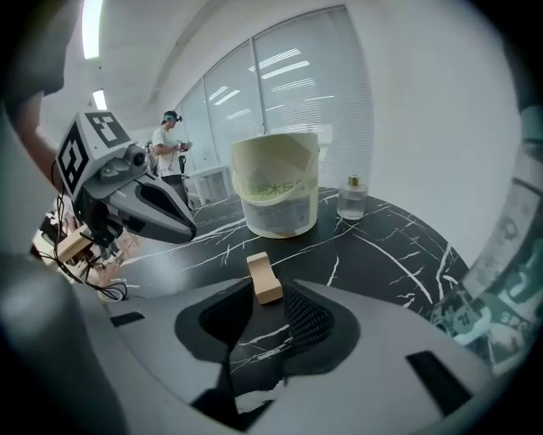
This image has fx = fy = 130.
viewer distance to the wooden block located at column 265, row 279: 0.153 m
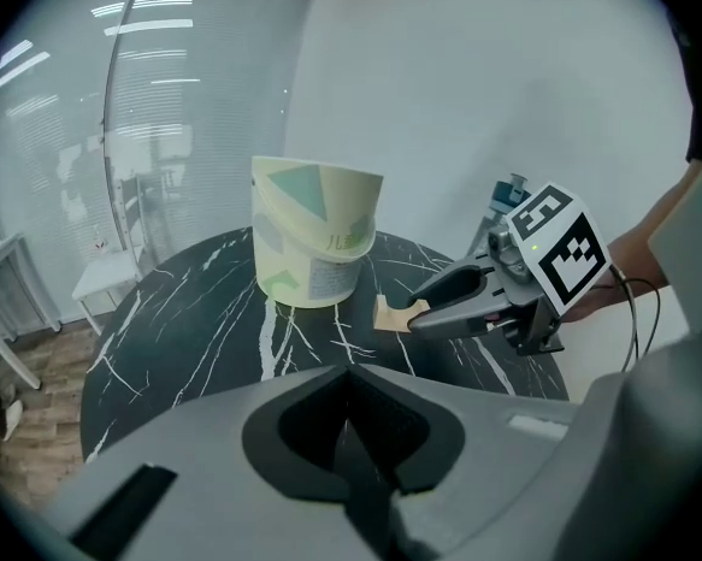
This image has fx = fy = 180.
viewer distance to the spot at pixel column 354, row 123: 0.705 m
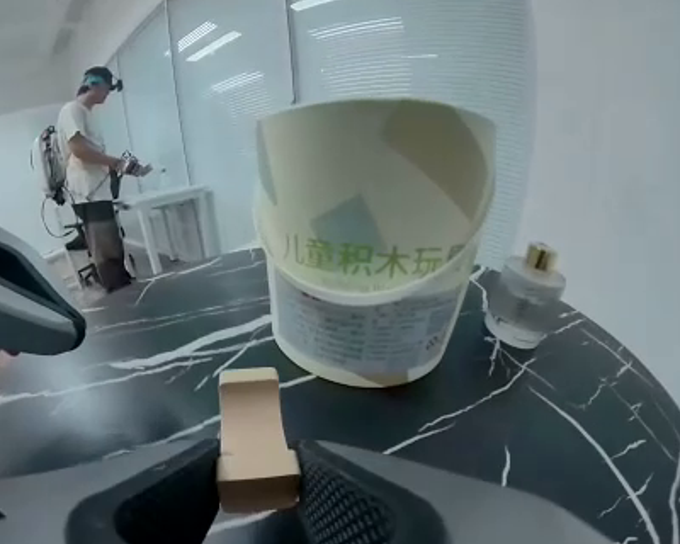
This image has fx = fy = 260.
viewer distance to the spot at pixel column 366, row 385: 0.192 m
